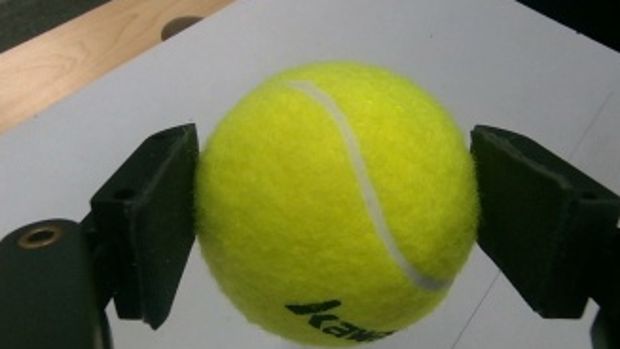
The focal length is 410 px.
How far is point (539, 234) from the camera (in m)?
0.081
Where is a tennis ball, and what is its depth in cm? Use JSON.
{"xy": [336, 186], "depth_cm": 6.5}
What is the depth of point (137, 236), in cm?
7.3
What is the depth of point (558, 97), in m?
0.342
